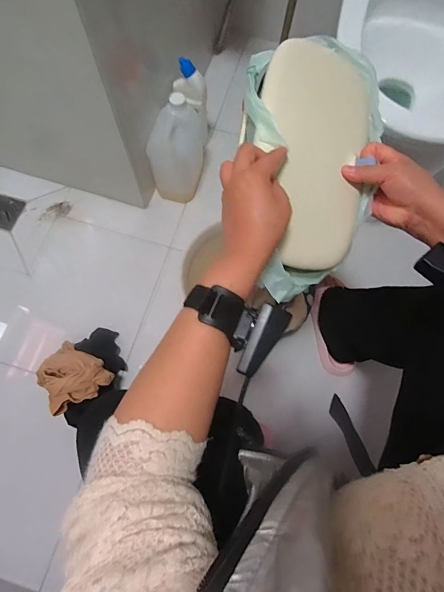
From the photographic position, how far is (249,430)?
742 millimetres

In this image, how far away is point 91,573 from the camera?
0.198 meters

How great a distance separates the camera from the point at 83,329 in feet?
2.765

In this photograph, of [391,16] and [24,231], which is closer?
[391,16]

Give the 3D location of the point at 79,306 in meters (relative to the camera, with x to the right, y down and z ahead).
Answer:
(-0.360, 0.027, 0.871)

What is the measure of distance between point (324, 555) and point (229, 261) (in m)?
0.217

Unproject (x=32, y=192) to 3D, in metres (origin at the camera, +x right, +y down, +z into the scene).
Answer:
(-0.527, -0.288, 0.962)

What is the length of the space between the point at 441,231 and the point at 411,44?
659mm

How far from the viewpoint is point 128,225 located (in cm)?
94.5

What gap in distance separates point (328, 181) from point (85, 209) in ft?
2.438

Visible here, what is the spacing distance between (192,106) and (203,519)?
84.7 cm

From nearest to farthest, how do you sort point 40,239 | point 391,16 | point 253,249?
point 253,249, point 391,16, point 40,239

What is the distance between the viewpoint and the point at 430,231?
37.7 centimetres

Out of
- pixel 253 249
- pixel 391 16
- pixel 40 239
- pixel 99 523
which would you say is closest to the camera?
pixel 99 523

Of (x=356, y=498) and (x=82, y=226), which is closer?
(x=356, y=498)

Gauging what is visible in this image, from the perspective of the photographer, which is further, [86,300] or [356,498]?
[86,300]

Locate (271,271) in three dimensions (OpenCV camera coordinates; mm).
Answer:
(53, -27, 372)

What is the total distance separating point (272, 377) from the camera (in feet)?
2.768

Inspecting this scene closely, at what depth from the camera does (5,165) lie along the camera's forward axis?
976 mm

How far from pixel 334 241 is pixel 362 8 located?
54.7cm

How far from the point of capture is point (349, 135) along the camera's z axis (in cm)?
41.5

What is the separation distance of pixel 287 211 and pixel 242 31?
40.04 inches

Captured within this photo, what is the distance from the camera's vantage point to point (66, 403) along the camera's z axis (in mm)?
691
